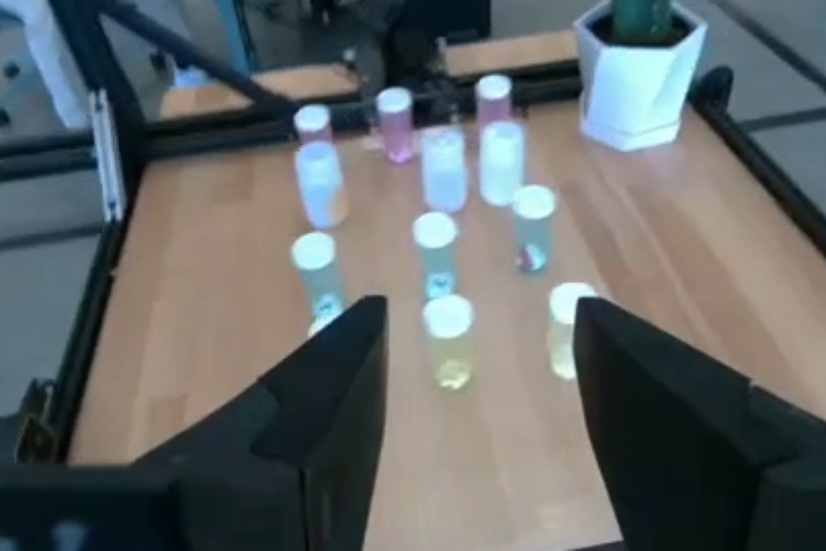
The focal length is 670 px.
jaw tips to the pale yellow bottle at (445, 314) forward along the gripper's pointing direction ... 226mm
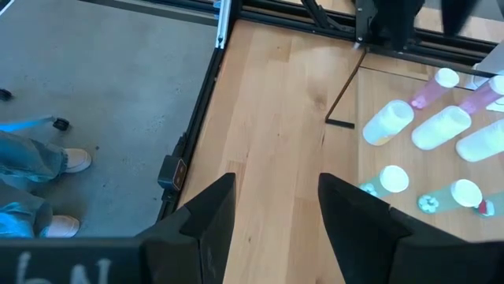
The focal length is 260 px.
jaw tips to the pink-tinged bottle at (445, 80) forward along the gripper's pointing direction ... 228mm
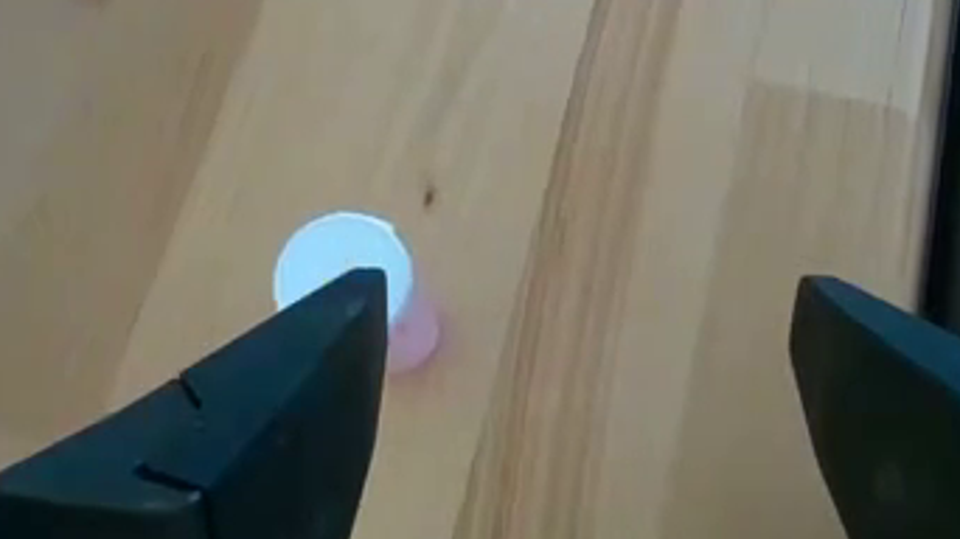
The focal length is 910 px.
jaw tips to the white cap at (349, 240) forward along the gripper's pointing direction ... 64mm
